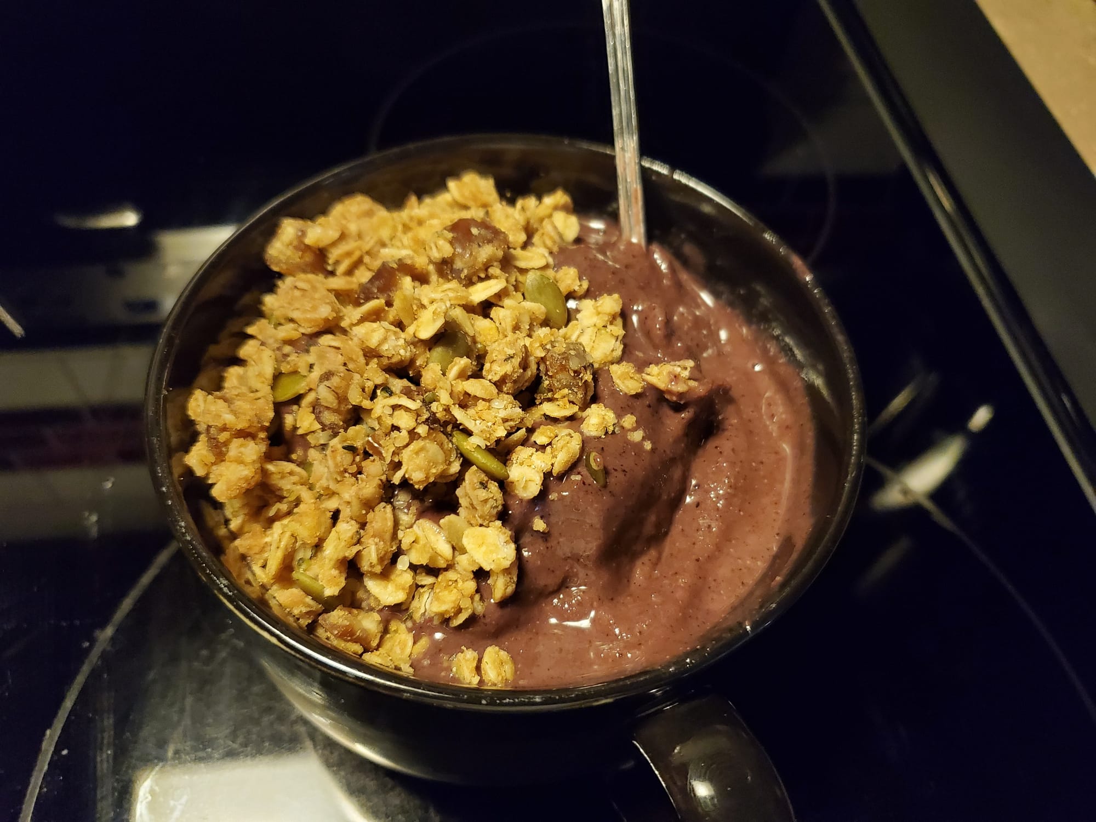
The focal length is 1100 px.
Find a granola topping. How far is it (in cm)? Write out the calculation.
Position in the image: (436, 426)
Edge pixels: (226, 566), (624, 290)
Apparent size = √((624 - 226)² + (566 - 290)²) = 484 px
True size ≈ 7.8 cm
Depth = focal length × true size / apparent size = 1100 × 7.8 / 484 = 17.7 cm
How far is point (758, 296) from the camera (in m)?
0.203
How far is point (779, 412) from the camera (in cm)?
19.6
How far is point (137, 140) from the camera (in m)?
0.246
